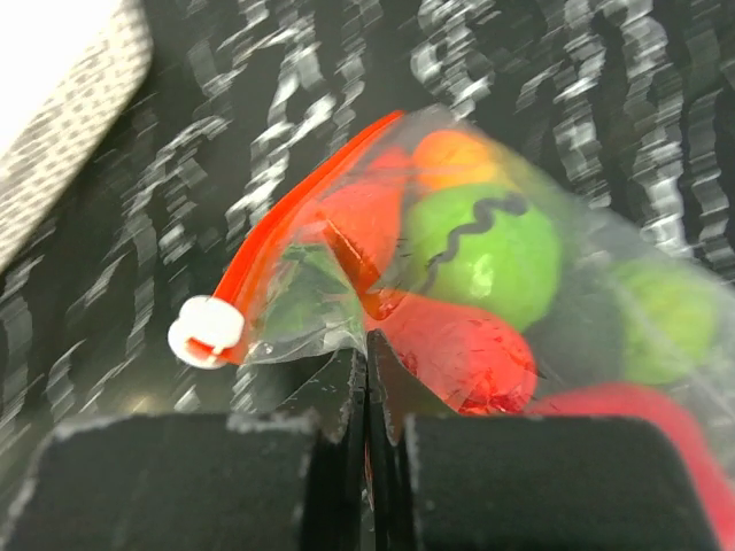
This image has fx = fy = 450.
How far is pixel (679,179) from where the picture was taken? 328 mm
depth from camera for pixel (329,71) 320 mm
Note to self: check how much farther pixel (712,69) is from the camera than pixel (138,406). 78 mm
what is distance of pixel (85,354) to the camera 273 mm
